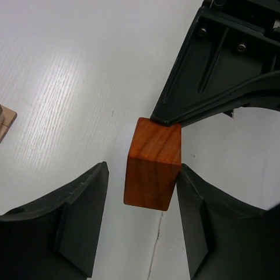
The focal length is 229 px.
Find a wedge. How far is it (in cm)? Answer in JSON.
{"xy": [154, 154], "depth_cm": 13.1}
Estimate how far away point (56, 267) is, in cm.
7.1
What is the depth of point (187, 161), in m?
0.46
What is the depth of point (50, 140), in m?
0.36
